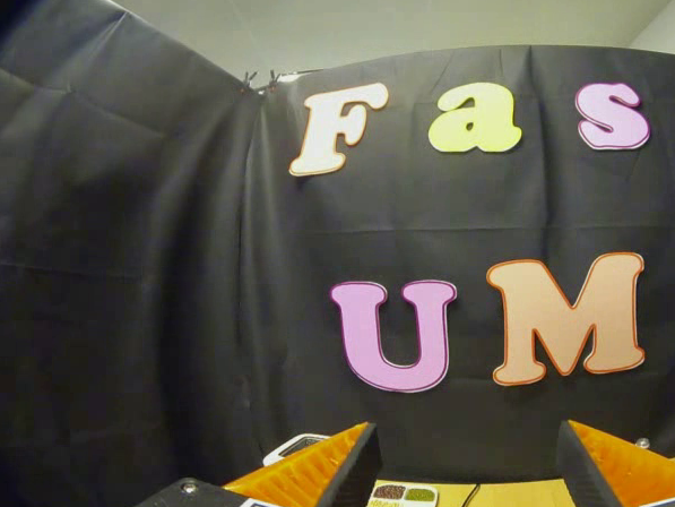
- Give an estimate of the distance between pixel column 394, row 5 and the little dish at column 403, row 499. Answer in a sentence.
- The little dish at column 403, row 499 lies at a distance from pixel column 394, row 5 of about 238.6 cm.
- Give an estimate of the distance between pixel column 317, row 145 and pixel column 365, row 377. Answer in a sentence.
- Pixel column 365, row 377 lies at a distance from pixel column 317, row 145 of about 69.4 cm.
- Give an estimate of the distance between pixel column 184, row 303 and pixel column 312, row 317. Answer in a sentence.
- Pixel column 312, row 317 lies at a distance from pixel column 184, row 303 of about 35.0 cm.
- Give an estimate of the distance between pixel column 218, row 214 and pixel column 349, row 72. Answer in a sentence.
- Pixel column 349, row 72 lies at a distance from pixel column 218, row 214 of about 60.2 cm.
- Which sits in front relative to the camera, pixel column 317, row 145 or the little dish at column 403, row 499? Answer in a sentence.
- Of pixel column 317, row 145 and the little dish at column 403, row 499, the lower depth value goes to the little dish at column 403, row 499.
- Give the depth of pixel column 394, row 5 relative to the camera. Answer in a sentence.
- The camera is separated from pixel column 394, row 5 by 156.8 cm.
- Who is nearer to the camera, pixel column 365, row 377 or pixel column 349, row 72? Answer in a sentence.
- The nearer to the camera, of pixel column 365, row 377 and pixel column 349, row 72, is pixel column 365, row 377.
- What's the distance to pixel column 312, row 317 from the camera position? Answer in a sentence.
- The camera is separated from pixel column 312, row 317 by 90.0 cm.
